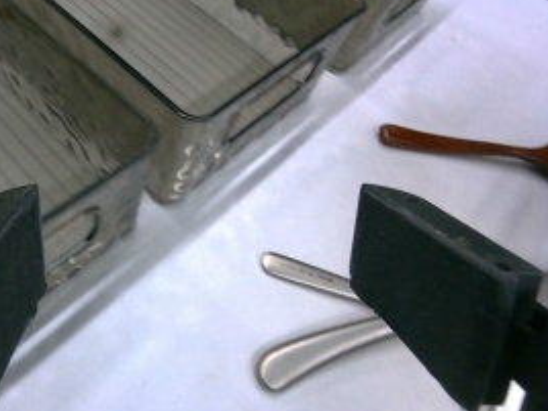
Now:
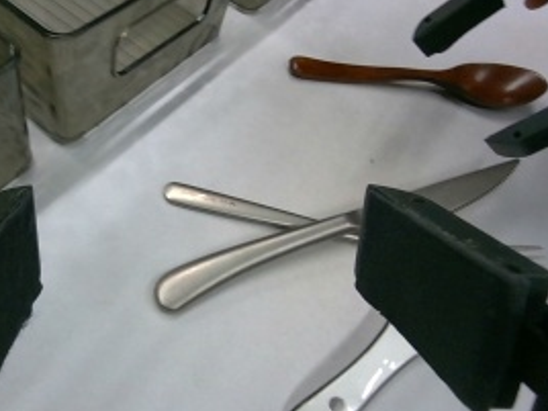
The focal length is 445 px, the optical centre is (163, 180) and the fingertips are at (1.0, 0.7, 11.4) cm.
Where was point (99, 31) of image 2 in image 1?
[226, 112]
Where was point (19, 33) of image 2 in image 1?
[150, 108]
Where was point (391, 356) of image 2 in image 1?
out of view
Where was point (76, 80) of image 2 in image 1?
[194, 154]
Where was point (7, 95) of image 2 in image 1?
[138, 174]
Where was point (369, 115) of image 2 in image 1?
[459, 190]
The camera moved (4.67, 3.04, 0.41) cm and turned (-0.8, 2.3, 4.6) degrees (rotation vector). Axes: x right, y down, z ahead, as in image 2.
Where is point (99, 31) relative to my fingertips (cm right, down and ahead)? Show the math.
In image 1: (226, 112)
Lens distortion: small
Corrected for the turn = (226, 112) rotated by (0.8, -2.3, -4.6) degrees = (202, 102)
Shift in x = 202 - 99 = 103 px
Pixels from centre = 202 - 163 = 39 px
Depth = (focal length * move right - pixels from centre * move ahead) / shift = (445 * 4.67 - 39 * 0.41) / 103 = (2078.15 - 15.99) / 103 = 2062.16 / 103 = 20.0 cm
Right of the camera = (x - centre x) * depth / focal length = (99 - 163) * 20.0 / 445 = -2.9 cm
Down from the camera = (y - centre y) * depth / focal length = (31 - 180) * 20.0 / 445 = -6.7 cm
Offset = (right, down, depth) - fingertips = (-2.9, -6.7, 20.0) - (1.0, 0.7, 11.4) = (-3.9, -7.4, 8.6) cm
Would the fingertips close on that exact spot? no
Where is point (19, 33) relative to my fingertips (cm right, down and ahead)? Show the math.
In image 1: (150, 108)
Lens distortion: small
Corrected for the turn = (150, 108) rotated by (0.8, -2.3, -4.6) degrees = (126, 103)
Shift in x = 126 - 19 = 107 px
Pixels from centre = 126 - 163 = -37 px
Depth = (focal length * move right - pixels from centre * move ahead) / shift = (445 * 4.67 - (-37) * 0.41) / 107 = (2078.15 - (-15.17)) / 107 = 2093.32 / 107 = 19.6 cm
Right of the camera = (x - centre x) * depth / focal length = (19 - 163) * 19.6 / 445 = -6.3 cm
Down from the camera = (y - centre y) * depth / focal length = (33 - 180) * 19.6 / 445 = -6.5 cm
Offset = (right, down, depth) - fingertips = (-6.3, -6.5, 19.6) - (1.0, 0.7, 11.4) = (-7.3, -7.2, 8.2) cm
Would the fingertips close on that exact spot? no
